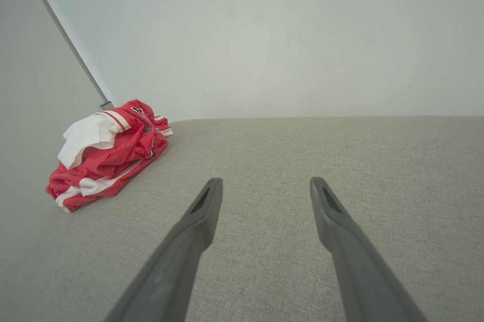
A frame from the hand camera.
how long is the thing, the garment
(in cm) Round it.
22
